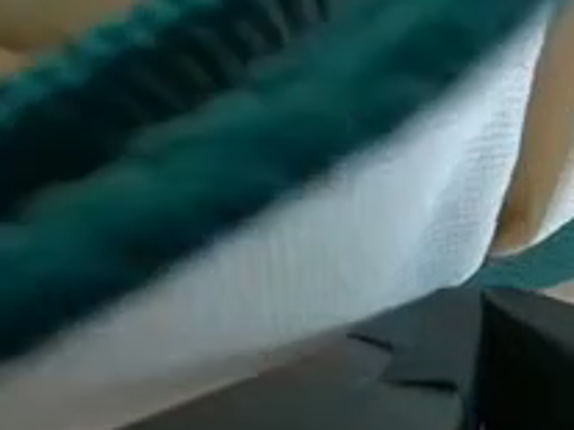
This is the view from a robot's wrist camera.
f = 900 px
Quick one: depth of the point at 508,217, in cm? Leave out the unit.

11.1

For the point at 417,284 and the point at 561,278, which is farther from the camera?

point at 561,278

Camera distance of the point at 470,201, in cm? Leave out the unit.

9.9

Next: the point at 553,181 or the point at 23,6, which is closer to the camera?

point at 553,181

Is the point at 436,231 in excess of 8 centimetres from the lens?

Yes.

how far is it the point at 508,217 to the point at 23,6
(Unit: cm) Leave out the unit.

7.6

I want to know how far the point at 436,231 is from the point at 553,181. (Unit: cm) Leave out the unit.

1.8

